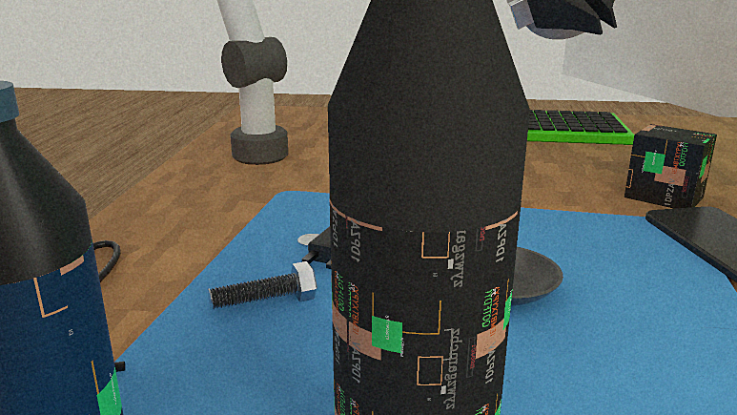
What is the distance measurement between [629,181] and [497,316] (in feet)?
1.59

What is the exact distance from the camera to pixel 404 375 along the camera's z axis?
248mm

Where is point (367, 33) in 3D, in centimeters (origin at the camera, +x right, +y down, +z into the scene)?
(0.0, -6.0, 22.5)

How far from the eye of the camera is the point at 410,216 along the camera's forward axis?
223 mm

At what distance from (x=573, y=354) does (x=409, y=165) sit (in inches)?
10.05

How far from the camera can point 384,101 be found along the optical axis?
0.708 feet

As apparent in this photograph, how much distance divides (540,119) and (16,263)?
783 mm

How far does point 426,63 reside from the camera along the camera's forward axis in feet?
0.70

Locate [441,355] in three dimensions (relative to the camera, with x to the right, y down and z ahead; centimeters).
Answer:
(2.8, 5.6, 24.4)

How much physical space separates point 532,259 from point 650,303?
0.298 feet

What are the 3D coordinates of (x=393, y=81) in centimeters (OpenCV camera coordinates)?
(0.8, -4.2, 21.5)

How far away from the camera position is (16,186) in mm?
269

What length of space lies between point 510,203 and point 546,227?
388mm

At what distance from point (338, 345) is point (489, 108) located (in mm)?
117

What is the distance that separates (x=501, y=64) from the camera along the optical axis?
0.729 feet

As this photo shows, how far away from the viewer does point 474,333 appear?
0.24 meters

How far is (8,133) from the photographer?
0.896 ft

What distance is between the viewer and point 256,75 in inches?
29.65
